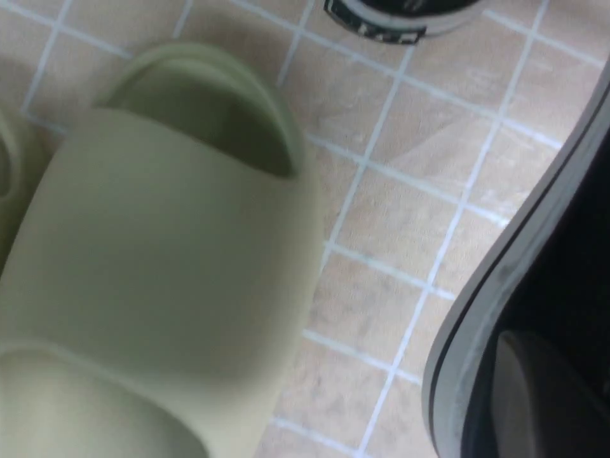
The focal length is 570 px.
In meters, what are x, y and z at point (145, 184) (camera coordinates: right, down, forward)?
(-0.054, -0.015, 0.195)

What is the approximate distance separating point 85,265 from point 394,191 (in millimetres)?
137

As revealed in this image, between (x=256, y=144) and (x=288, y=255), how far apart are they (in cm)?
5.0

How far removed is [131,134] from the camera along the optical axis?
203 millimetres

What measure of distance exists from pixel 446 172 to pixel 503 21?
0.07 metres

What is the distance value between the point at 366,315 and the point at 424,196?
5.9cm

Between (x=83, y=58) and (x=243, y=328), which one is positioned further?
(x=83, y=58)

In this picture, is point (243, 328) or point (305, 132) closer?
point (243, 328)

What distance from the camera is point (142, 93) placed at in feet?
0.76

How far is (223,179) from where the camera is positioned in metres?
0.21

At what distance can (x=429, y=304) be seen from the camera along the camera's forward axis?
10.25 inches

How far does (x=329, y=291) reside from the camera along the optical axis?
0.848 feet

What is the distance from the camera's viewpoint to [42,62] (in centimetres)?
25.1

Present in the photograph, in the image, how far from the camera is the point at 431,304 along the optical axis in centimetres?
26.0

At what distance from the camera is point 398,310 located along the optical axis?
0.26 metres

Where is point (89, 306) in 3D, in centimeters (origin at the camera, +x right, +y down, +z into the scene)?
(-6.6, 2.4, 17.5)

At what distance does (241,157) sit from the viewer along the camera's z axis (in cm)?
23.6

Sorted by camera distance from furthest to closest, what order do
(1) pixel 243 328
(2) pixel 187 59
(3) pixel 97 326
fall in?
(2) pixel 187 59 → (1) pixel 243 328 → (3) pixel 97 326

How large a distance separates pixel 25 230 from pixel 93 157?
0.110 feet

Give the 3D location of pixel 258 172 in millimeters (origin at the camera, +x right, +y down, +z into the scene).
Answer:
(-17, -21, 215)

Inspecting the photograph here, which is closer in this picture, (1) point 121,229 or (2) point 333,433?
(1) point 121,229

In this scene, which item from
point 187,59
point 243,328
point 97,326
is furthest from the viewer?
point 187,59

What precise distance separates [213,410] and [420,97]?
0.525 feet
